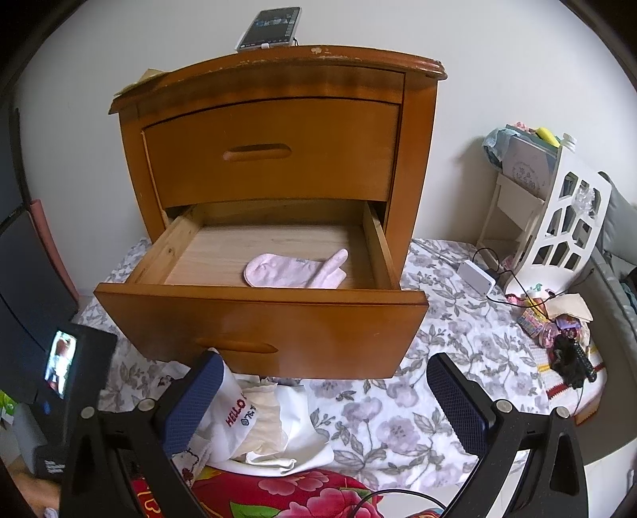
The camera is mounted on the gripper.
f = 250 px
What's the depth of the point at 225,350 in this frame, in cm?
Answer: 25.7 cm
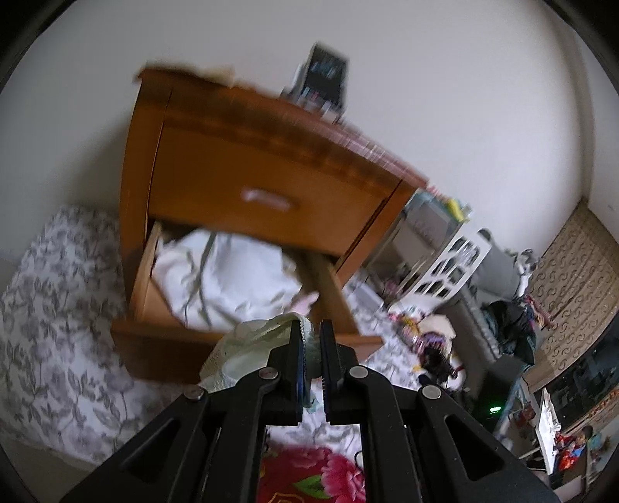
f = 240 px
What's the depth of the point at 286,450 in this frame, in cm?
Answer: 30.0 cm
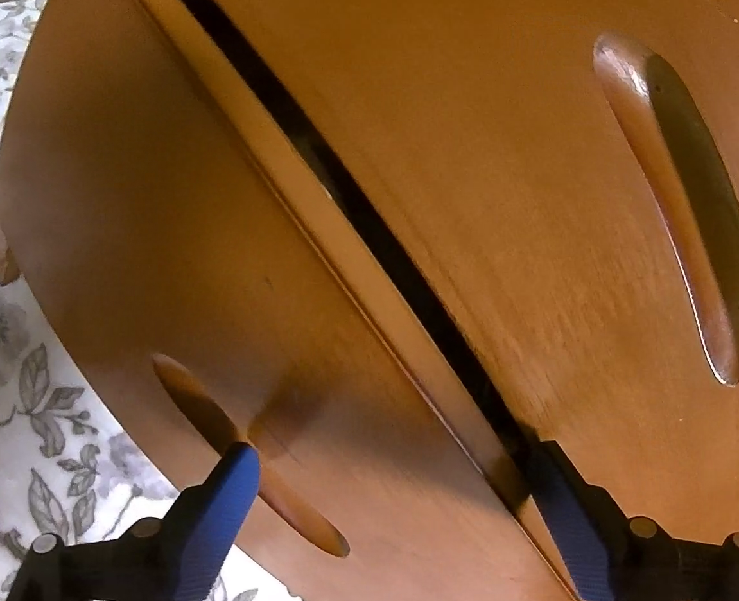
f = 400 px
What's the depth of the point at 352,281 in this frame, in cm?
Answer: 7.5 cm
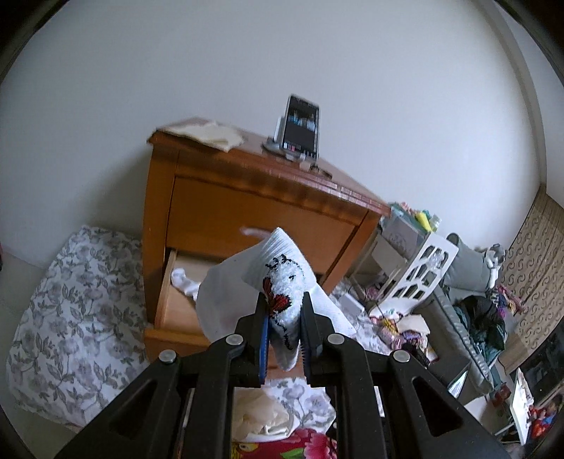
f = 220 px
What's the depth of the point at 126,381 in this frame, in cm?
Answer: 32.6 cm
